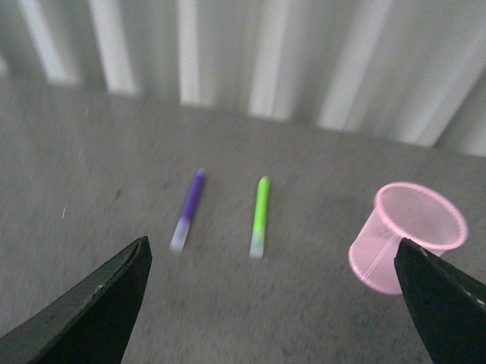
To move the cup to the centre of the picture, should it be slid right or left?
A: left
B: right
A
Suppose a robot must pull the cup, not push it, so it ends up further off-centre in the image. Which side of the cup should the gripper hold, right or left?
A: left
B: right
B
